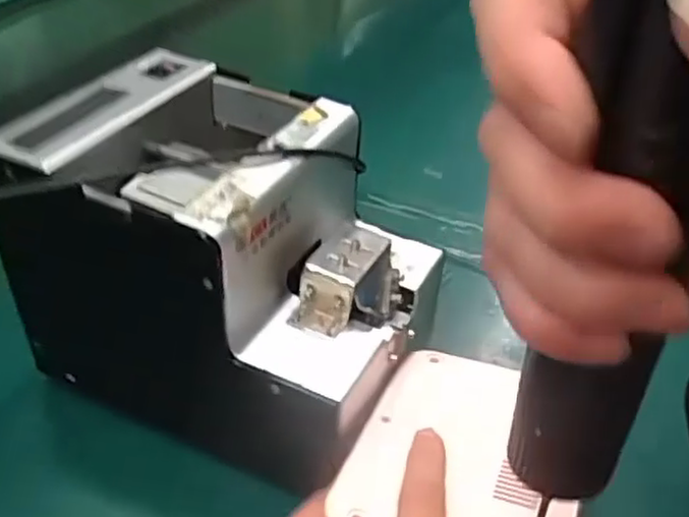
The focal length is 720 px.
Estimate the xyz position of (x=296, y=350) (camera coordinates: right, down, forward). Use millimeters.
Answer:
(-21, 42, 325)

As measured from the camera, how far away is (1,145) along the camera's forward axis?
1.046 ft

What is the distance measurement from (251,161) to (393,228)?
0.24 m

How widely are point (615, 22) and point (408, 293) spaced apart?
9.12 inches

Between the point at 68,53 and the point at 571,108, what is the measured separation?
107.0 centimetres

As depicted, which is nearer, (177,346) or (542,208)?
(542,208)

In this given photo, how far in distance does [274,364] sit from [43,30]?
2.954 ft

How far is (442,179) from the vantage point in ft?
1.93

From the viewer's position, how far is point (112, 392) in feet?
1.30

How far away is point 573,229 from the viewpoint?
0.15m

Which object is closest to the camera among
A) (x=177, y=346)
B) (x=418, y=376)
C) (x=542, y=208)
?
(x=542, y=208)

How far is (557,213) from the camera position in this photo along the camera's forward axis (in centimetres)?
15.4

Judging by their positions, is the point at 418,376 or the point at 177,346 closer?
the point at 418,376

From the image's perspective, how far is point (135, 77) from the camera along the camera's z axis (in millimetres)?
379

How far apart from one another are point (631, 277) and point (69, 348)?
0.32 metres

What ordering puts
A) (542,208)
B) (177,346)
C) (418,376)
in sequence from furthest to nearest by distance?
1. (177,346)
2. (418,376)
3. (542,208)

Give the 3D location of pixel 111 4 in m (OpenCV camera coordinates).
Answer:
(-0.325, -0.355, 1.073)

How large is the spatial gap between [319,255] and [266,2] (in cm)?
76.6

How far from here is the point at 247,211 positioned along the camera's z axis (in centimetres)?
29.6

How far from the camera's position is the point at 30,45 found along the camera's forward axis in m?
1.06

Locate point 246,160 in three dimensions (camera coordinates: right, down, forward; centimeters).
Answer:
(-4.1, -4.1, 31.9)

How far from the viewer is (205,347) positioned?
41.1cm
